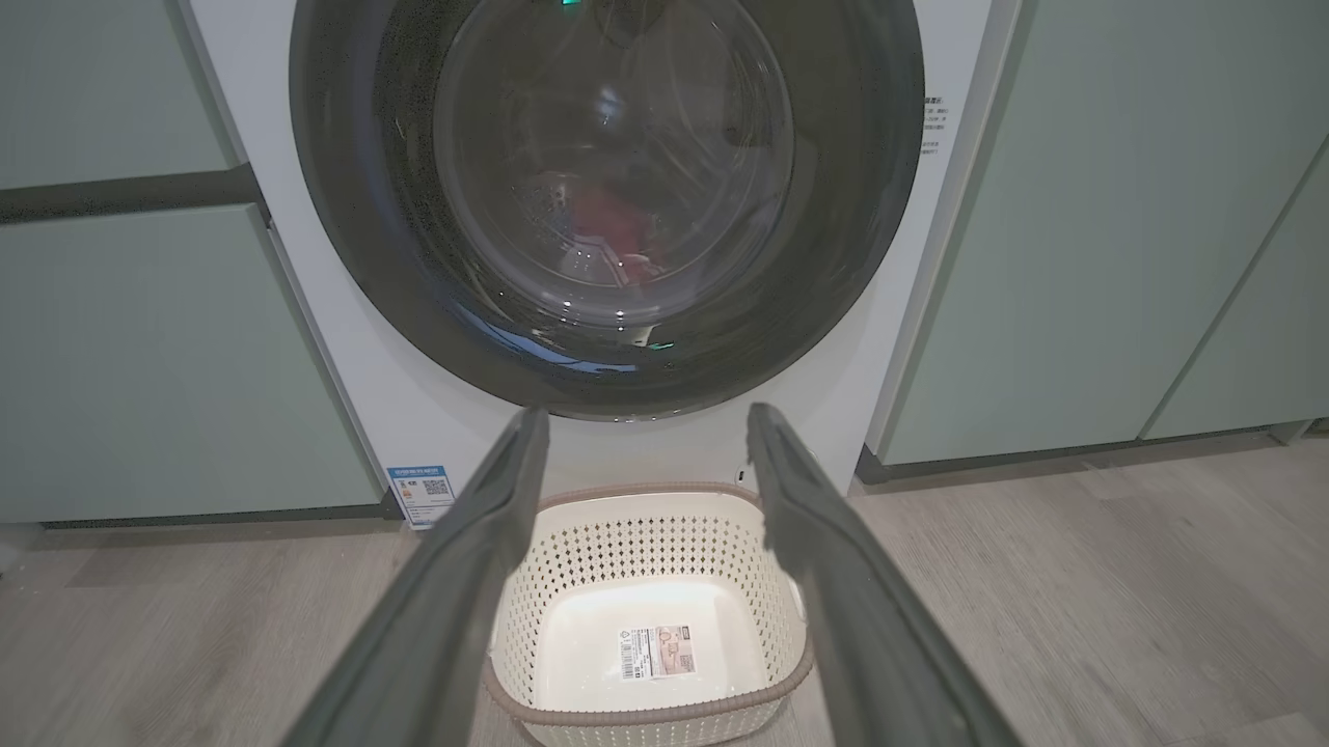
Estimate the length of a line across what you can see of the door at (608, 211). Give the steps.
Actual size ~ 48.3 cm
Opposite edges: (317, 211), (904, 211)
Size in the image = 904 - 317 = 587 px
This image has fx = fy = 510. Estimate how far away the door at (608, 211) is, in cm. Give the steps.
Distance = focal length * actual size / size in the image = 510 * 48.3 / 587 = 42.0 cm
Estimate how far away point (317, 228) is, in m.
0.433
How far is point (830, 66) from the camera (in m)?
0.385
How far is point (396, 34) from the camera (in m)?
0.349
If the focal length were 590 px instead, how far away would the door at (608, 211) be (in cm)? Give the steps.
Distance = focal length * actual size / size in the image = 590 * 48.3 / 587 = 48.5 cm
